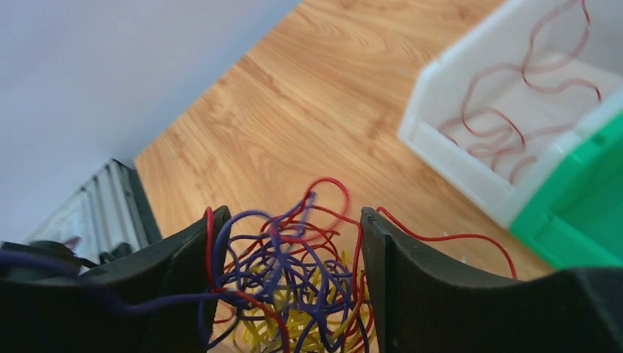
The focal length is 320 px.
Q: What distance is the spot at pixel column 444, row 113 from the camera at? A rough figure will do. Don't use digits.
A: Eleven inches
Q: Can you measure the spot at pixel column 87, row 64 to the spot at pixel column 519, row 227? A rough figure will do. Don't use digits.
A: Twenty-three inches
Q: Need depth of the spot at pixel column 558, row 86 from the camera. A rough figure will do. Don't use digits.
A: Eleven inches
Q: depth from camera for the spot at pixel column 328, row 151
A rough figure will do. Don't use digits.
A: Fourteen inches
